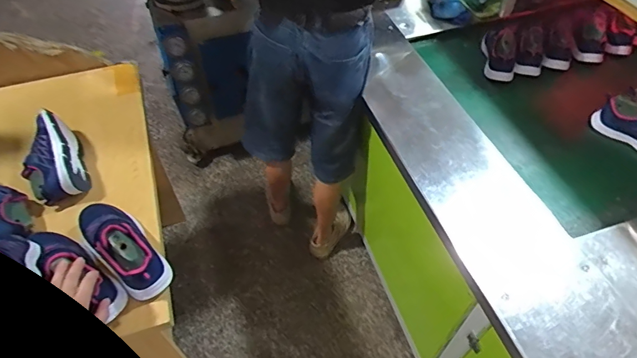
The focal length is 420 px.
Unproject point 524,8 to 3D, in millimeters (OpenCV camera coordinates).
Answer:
(725, -603, 1497)

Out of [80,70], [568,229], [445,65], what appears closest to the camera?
[568,229]

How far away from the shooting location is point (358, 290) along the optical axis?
1606 millimetres

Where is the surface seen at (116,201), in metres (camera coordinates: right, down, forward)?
(-0.425, 0.048, 0.894)

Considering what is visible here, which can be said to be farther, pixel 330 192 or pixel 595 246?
pixel 330 192

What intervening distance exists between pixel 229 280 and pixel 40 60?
910mm

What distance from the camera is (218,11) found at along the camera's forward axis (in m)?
1.419

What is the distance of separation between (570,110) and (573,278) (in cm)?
56.5

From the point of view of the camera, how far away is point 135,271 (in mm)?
705

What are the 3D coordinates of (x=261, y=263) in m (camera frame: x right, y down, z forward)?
(-0.216, 0.321, 1.611)

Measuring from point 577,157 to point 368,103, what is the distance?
1.824 ft

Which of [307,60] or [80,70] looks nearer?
[307,60]

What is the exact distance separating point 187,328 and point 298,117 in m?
0.826

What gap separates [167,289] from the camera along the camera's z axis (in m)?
0.773

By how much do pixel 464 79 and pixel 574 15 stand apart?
367 millimetres

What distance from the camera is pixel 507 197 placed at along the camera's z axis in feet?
3.159

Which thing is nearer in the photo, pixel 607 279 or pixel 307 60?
pixel 607 279

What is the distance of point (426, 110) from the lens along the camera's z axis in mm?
1164

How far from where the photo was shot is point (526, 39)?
1267 mm

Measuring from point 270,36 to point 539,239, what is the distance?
0.760 m

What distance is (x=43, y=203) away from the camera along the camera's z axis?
89.1 centimetres

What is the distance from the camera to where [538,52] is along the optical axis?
1.229 meters

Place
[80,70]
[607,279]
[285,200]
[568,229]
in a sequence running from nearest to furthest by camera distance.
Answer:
[607,279], [568,229], [80,70], [285,200]
